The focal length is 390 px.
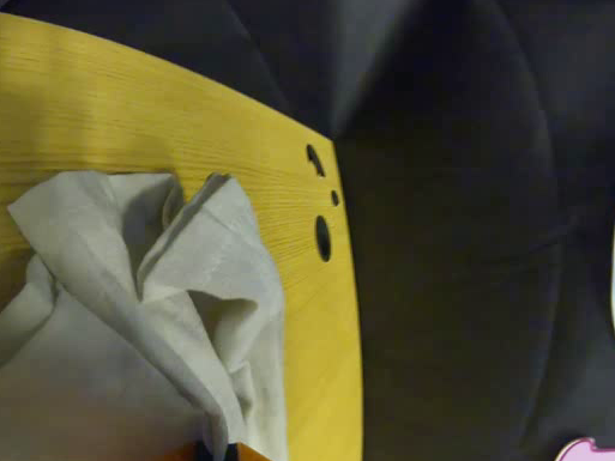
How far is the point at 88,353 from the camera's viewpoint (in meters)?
0.10

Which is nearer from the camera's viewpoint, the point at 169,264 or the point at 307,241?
the point at 169,264

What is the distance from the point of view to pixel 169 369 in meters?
0.12

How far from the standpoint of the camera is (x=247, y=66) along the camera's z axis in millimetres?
497

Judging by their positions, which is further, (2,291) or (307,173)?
(307,173)

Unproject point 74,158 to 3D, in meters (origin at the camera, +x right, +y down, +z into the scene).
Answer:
(-0.091, -0.036, 0.132)

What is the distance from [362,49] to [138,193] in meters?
0.45

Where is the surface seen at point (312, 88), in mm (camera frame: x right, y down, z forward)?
(16, -237, 530)

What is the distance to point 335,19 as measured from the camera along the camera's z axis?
43.9 centimetres

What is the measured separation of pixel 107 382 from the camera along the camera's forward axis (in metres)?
0.10

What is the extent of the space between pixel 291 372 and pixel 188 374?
0.658 ft

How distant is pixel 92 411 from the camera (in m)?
0.10

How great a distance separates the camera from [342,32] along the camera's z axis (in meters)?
0.46

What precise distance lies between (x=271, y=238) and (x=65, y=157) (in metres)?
0.19

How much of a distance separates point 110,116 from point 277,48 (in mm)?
405

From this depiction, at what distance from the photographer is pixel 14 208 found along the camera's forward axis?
10.1 centimetres

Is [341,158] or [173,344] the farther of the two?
[341,158]

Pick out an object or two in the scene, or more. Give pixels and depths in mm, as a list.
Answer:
- white trousers (126, 321): 113 mm
